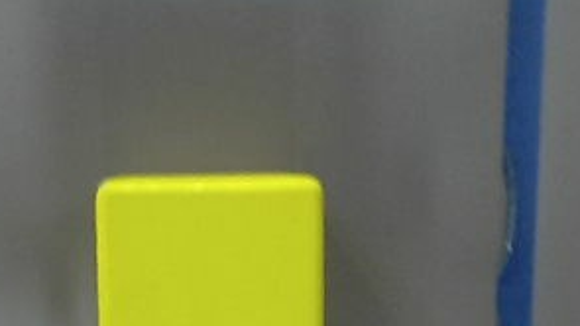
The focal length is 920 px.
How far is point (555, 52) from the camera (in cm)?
24.0
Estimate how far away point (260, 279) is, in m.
0.197
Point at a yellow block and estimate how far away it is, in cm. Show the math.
Position in the image: (209, 289)
Endpoints: (97, 290), (325, 290)
Span in pixels = 325 − 97 = 228 px
True span ≈ 4.9 cm
Distance = focal length × true span / span in pixels = 920 × 4.9 / 228 = 19.8 cm
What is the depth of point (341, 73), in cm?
24.0
